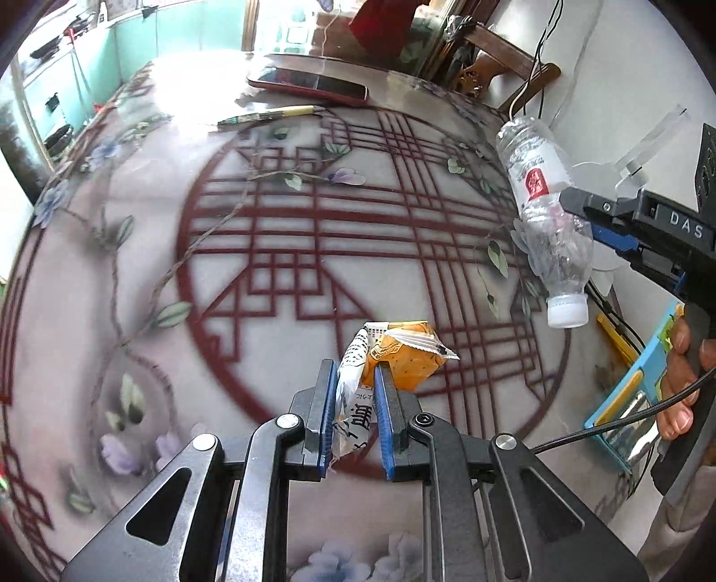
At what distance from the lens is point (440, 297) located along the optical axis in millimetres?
218

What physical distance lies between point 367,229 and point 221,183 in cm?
13.5

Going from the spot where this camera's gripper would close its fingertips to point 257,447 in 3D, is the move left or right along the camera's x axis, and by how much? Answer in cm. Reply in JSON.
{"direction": "left", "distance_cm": 2.7}

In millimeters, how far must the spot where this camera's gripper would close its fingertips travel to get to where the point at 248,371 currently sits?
72

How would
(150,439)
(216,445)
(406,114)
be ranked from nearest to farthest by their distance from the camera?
(216,445)
(150,439)
(406,114)

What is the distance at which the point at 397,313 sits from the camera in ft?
0.663

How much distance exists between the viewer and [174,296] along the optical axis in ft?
0.530

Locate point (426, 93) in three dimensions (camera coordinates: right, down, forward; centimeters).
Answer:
(13.8, -37.9, 40.6)

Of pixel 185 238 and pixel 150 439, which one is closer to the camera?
pixel 150 439

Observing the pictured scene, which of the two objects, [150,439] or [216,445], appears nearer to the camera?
[216,445]

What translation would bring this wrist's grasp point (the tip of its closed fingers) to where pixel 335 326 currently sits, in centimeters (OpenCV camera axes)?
(-1.2, -1.3, 5.5)

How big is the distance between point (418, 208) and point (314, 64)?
36.1 cm

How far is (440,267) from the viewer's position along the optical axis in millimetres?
231

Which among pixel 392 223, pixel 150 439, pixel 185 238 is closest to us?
pixel 150 439

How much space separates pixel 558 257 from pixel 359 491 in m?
0.204

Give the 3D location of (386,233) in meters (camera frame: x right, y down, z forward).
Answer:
(0.029, -0.052, 0.230)

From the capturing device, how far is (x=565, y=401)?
0.215m

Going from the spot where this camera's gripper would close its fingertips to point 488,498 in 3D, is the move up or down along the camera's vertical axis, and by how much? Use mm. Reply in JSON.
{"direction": "down", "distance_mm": 22}

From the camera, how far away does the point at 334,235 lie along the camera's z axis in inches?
8.44

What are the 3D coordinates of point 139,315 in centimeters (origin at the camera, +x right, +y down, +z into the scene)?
(-14.9, 1.5, 14.8)

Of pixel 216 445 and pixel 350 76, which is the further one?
pixel 350 76

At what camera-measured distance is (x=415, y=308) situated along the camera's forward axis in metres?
0.208

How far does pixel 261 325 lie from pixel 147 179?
7.33 inches

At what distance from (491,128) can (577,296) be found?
455 millimetres

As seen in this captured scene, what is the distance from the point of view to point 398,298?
20.7 centimetres

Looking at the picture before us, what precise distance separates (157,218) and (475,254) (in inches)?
11.53

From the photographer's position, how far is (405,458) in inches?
2.66
